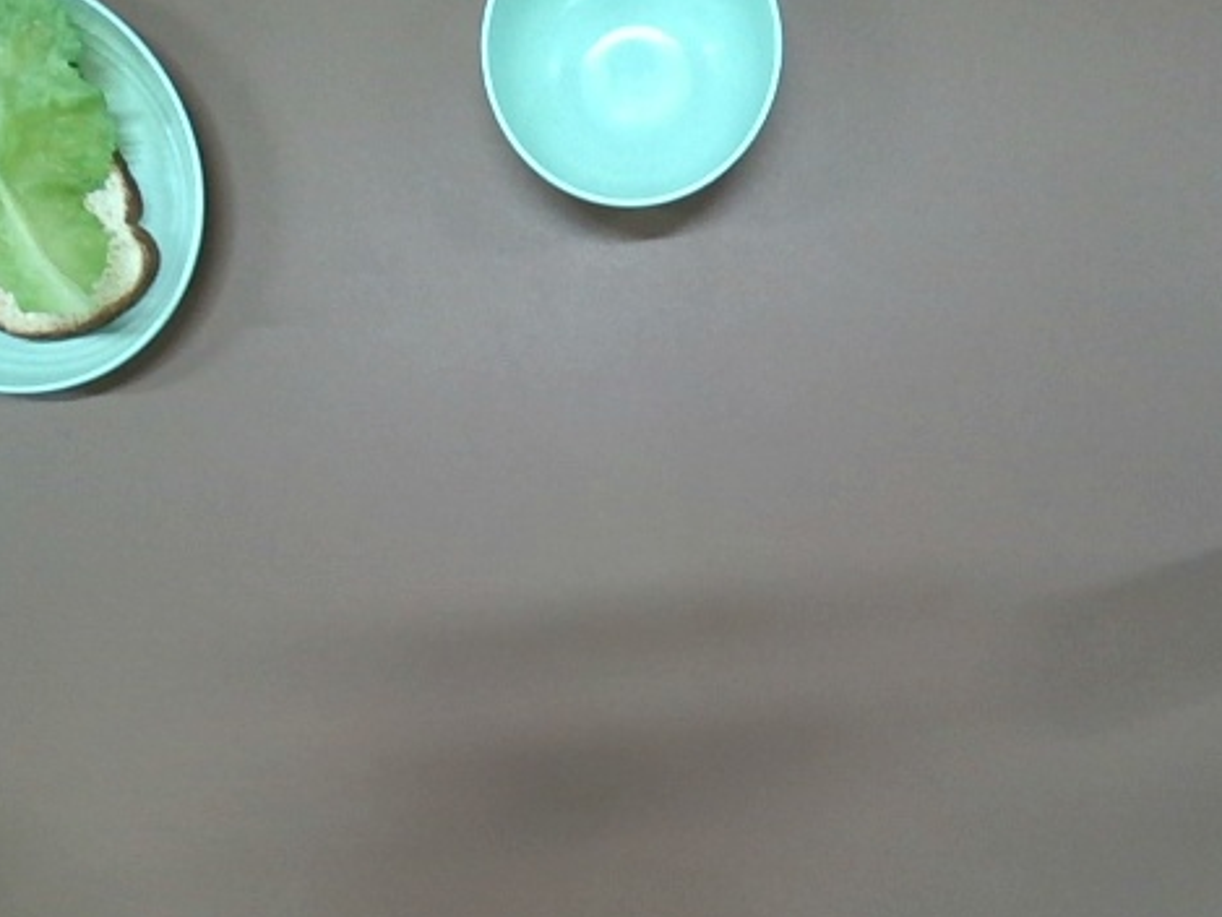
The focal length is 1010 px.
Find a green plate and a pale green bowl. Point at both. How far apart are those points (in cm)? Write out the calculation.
Green plate: pixel (181, 149), depth ≈ 49.1 cm
Pale green bowl: pixel (634, 71), depth ≈ 49.3 cm
Offset in the image plane ≈ 22.6 cm
Depth offset = 49.3 - 49.1 = 0.2 cm
Straight-line distance = √(offset in the image plane² + depth offset²) = √(22.6² + 0.2²) = 22.6 cm
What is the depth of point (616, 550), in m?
0.549
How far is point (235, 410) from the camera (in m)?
0.533
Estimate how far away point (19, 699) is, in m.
0.564
